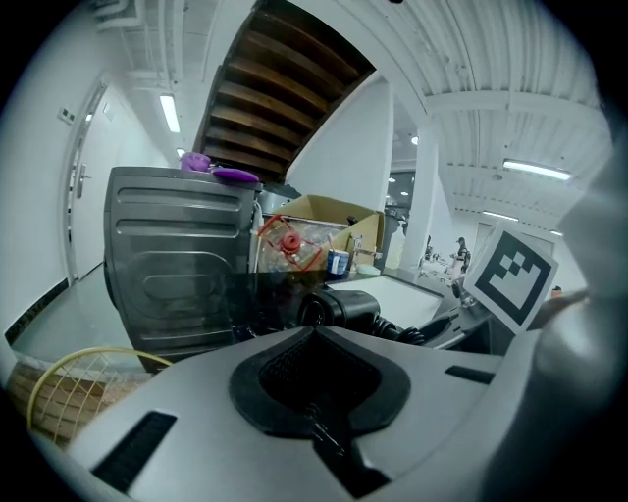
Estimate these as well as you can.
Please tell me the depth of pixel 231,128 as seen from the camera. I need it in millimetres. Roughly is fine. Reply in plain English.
The z-distance from the camera to pixel 231,128 is 1337 mm.
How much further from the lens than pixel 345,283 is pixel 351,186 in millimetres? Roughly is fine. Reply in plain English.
Behind pixel 345,283, at a greater camera distance, sits pixel 351,186, by 844 mm.
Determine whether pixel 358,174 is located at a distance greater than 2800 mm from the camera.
no
